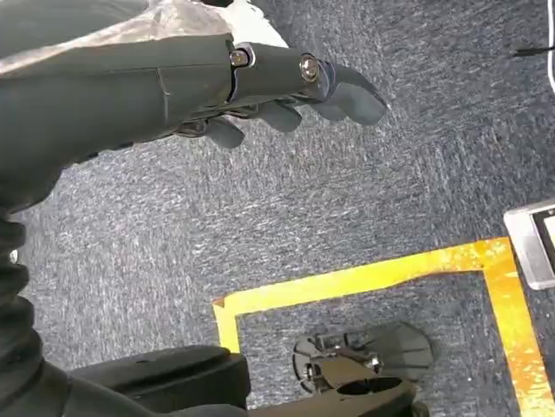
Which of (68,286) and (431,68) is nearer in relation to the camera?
(431,68)

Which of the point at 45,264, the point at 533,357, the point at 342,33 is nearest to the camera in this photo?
the point at 533,357

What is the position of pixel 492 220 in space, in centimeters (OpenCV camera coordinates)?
(30.7, 1.7, 52.6)

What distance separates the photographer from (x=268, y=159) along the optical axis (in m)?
0.708

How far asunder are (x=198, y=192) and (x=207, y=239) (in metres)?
0.102

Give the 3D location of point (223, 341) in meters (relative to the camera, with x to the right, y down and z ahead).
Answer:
(-0.102, 0.252, 0.700)

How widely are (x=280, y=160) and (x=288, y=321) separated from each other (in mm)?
290

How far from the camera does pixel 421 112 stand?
1.946 feet

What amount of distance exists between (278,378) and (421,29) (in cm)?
63.7

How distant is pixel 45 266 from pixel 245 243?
609 millimetres

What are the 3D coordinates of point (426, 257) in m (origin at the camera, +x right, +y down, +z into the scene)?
(0.224, 0.074, 0.557)

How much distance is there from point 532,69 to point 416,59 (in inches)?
6.58

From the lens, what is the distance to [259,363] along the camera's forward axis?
0.657m

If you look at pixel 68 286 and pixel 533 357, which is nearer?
pixel 533 357

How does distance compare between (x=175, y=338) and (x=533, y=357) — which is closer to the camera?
(x=533, y=357)

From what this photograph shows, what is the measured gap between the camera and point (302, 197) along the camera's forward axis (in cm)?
66.5

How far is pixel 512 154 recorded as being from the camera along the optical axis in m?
0.528

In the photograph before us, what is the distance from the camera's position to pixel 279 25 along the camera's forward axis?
2.432 ft

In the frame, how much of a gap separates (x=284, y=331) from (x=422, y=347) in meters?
0.227

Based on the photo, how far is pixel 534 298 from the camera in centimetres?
49.0

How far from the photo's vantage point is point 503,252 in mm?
513

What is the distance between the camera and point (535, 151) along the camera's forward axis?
51.6cm

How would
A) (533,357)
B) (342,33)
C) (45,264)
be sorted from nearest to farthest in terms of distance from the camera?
(533,357)
(342,33)
(45,264)
